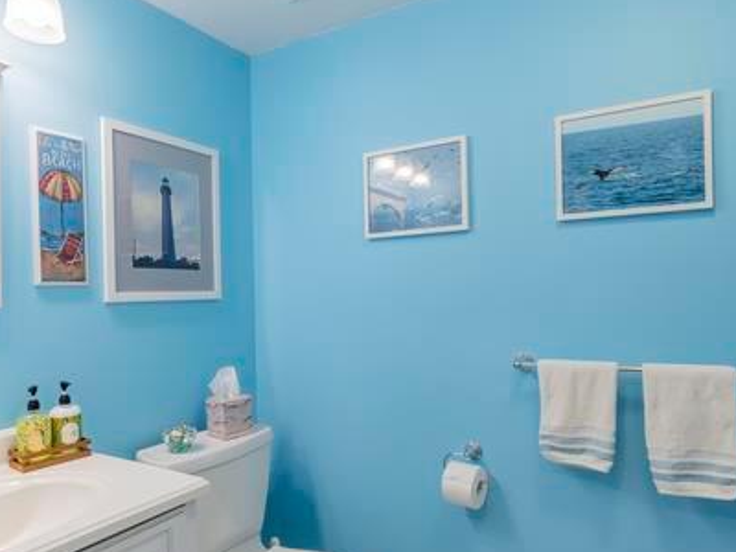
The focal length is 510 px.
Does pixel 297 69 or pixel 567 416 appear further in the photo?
pixel 297 69

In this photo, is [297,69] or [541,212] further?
[297,69]

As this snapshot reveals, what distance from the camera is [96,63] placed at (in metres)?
1.57

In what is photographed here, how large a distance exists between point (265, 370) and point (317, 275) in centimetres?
47

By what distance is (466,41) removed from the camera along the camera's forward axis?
5.62ft

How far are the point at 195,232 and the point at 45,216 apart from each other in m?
0.53

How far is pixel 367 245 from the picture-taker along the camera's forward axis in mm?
1872

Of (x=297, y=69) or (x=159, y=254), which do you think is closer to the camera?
(x=159, y=254)

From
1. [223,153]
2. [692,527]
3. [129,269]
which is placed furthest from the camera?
[223,153]

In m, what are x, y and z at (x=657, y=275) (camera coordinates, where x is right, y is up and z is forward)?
(0.81, 0.00, 1.42)

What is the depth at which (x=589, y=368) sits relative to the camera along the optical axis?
144cm

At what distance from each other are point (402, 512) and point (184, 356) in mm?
956

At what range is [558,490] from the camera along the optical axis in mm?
1526

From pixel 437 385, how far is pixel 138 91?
141cm

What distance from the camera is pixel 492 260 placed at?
1647 millimetres

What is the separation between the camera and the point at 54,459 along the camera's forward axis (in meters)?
1.29

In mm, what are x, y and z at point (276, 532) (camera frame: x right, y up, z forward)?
(-374, -1054, 2033)

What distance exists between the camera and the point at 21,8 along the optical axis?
1.23 m

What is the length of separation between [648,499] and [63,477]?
5.10 ft

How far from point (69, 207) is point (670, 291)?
5.66 feet

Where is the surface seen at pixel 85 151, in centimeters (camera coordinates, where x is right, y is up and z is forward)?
(-85, 37, 153)

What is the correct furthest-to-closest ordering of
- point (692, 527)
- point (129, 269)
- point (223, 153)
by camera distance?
1. point (223, 153)
2. point (129, 269)
3. point (692, 527)

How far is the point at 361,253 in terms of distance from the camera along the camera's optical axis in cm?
188
